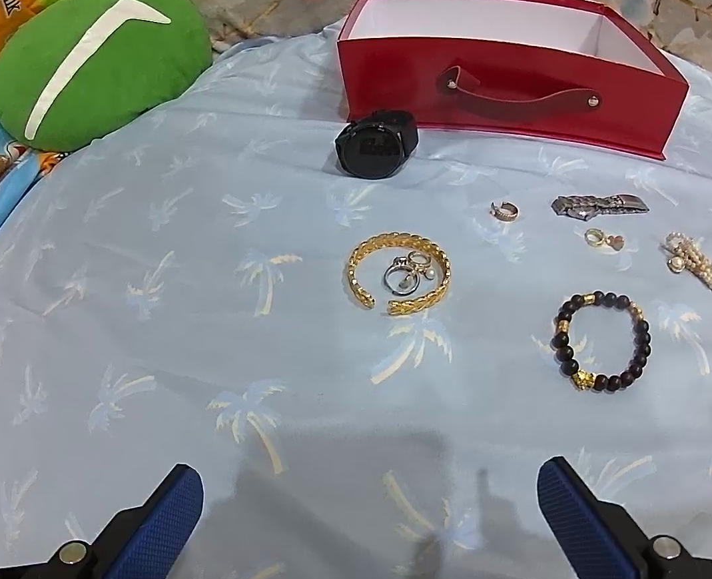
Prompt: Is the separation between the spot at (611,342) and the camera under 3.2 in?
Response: No.

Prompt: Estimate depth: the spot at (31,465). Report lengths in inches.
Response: 7.0 in.

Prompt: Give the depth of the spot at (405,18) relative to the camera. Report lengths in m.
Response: 0.471 m or so.

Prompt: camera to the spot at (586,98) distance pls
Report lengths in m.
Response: About 0.297 m.

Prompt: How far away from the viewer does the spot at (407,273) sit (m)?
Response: 0.239 m or so.

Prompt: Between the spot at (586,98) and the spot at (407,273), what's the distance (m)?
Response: My estimate is 0.246 m.

